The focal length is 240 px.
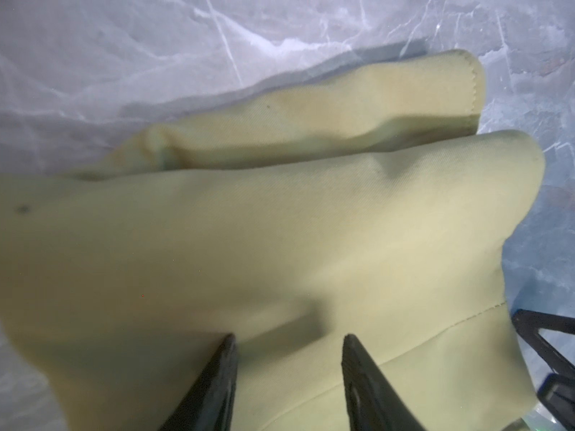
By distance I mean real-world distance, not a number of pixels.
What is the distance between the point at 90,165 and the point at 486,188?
14.9cm

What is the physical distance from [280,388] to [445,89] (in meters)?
0.14

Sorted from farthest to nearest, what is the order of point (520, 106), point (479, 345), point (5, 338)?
point (520, 106) > point (479, 345) > point (5, 338)

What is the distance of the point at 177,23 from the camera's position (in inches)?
3.28

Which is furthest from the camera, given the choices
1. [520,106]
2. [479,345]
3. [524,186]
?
[520,106]

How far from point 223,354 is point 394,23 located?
0.16 metres

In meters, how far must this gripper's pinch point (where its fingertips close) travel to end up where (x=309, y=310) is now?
0.02

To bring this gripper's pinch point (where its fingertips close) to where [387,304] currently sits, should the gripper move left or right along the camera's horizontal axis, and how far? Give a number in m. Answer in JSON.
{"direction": "right", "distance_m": 0.044}

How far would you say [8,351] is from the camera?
7.6 cm

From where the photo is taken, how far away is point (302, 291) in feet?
0.31

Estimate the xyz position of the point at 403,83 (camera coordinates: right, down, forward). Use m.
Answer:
(0.050, -0.053, 0.102)

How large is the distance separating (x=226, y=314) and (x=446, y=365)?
0.387ft

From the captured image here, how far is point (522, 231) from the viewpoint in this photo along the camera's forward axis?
0.18m

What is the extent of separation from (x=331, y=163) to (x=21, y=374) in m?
0.12

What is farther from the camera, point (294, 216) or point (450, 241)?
point (450, 241)

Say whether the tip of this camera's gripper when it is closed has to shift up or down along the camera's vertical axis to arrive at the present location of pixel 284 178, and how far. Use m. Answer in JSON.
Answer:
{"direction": "up", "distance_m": 0.062}

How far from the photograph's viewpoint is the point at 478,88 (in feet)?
0.36

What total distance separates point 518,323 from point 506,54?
7.15 inches

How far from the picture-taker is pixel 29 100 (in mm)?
72

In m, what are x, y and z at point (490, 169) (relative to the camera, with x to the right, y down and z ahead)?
(0.084, -0.018, 0.098)

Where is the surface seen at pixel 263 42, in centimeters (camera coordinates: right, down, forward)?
(-0.9, -6.4, 9.5)

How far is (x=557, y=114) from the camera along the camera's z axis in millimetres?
184

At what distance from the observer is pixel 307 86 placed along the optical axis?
96mm

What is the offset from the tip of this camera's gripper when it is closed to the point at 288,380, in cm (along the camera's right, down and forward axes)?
(0.0, 1.3, 0.4)

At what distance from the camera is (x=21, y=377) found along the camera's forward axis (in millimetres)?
78

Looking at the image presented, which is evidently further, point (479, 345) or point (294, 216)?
point (479, 345)
